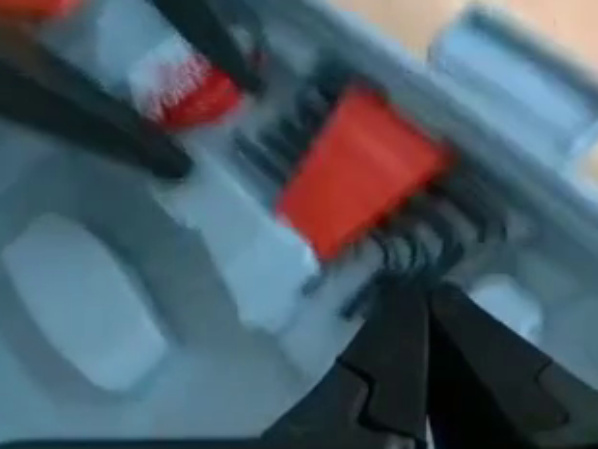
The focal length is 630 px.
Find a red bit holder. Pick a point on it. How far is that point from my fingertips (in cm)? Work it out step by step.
Where the fingertips would meet: pixel (430, 313), depth ≈ 10.9 cm
Red bit holder: pixel (375, 158), depth ≈ 14.0 cm
Forward = object depth − fingertip depth = 14.0 − 10.9 = 3.1 cm
Right of the fingertips ≈ -0.9 cm
Down from the fingertips ≈ -2.9 cm
Distance = √(forward² + right² + down²) = √(3.1² + (-0.9)² + (-2.9)²) = 4.3 cm
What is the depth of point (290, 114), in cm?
15.7
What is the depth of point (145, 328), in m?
0.15
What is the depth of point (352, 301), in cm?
13.8
